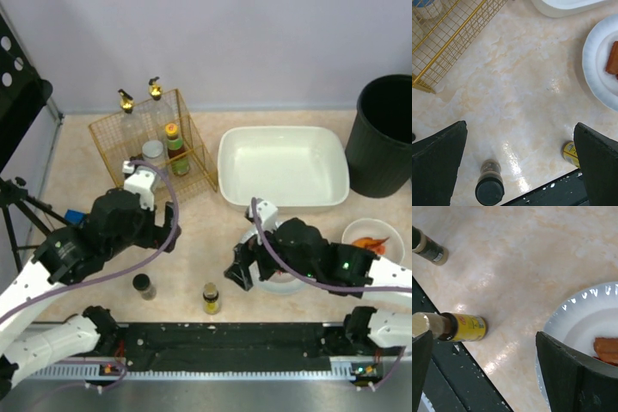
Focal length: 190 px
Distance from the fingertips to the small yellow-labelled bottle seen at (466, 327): 4.0 inches.
